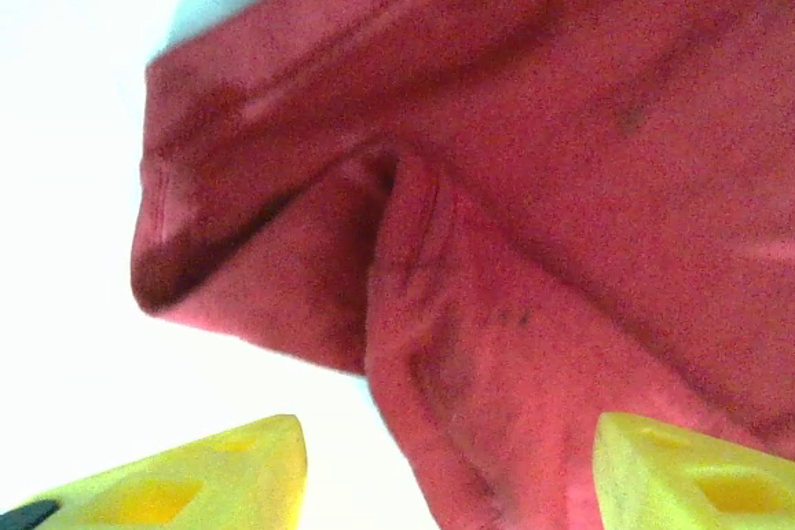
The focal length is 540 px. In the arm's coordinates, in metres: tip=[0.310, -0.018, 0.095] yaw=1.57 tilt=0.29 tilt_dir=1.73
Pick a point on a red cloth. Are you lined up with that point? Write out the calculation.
Red cloth: pixel (532, 171)
Spot straight below the gripper: (380, 273)
Gap right in the image ≈ 0.050 m
Gap up in the image ≈ 0.023 m
Image right, in the arm's axes = (cos(yaw), sin(yaw)) = (cos(1.57), sin(1.57)) = (0.001, 1.000)
Image up, in the arm's axes = (-sin(yaw), cos(yaw)) = (-1.000, 0.001)
Move = gap right × image right + gap up × image up = 0.050 × (0.001, 1.000) + 0.023 × (-1.000, 0.001) = (-0.023, 0.050) m
Goal = tip + move = (0.310, -0.018) + (-0.023, 0.050) = (0.287, 0.032) m
Length of the move = √((-0.023)² + 0.050²) = 0.055 m
Lined up (within 0.02 m)? 0.055 ≥ 0.02, so no
